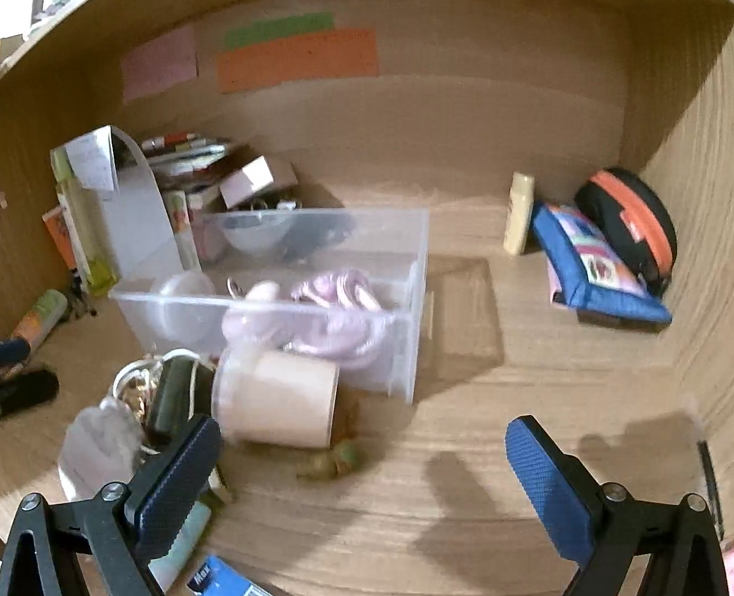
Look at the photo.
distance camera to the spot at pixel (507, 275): 36 centimeters
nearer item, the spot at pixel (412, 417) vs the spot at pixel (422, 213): the spot at pixel (412, 417)
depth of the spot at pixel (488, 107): 34 centimeters
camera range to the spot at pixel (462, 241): 43 centimeters
